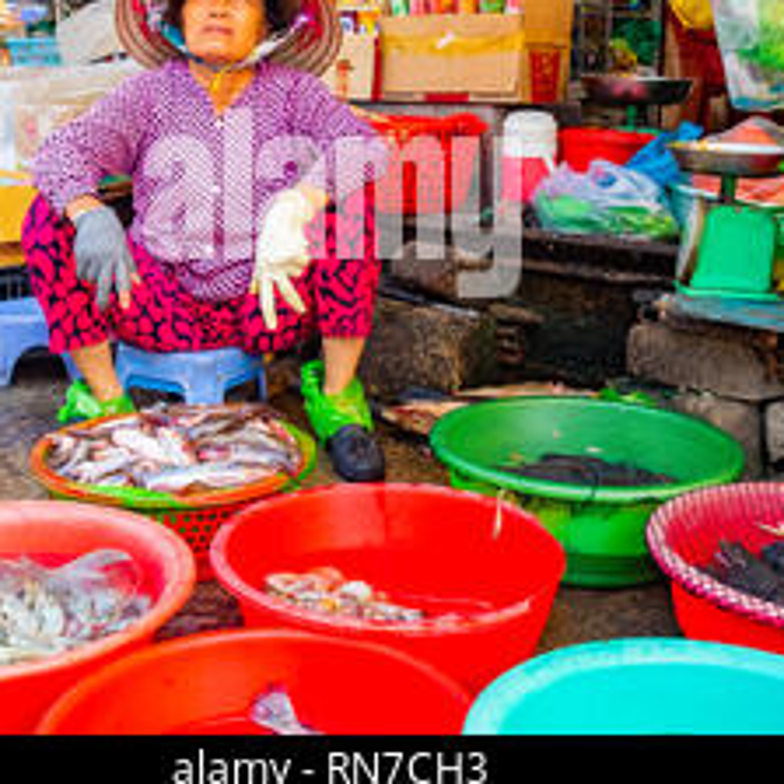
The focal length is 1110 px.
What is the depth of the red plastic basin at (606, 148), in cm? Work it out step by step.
Edges: (558, 138), (654, 138)
Real span ≈ 36.5 cm
Span in the image = 654 - 558 = 96 px
Depth = focal length × real span / span in the image = 1110 × 36.5 / 96 = 422.0 cm
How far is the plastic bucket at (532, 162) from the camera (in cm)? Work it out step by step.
Edges: (526, 109), (526, 204)
Real span ≈ 35.1 cm
Span in the image = 204 - 109 = 95 px
Depth = focal length × real span / span in the image = 1110 × 35.1 / 95 = 410.1 cm
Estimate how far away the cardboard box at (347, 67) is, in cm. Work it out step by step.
Edges: (359, 32), (359, 103)
Real span ≈ 30.5 cm
Span in the image = 103 - 32 = 71 px
Depth = focal length × real span / span in the image = 1110 × 30.5 / 71 = 476.8 cm
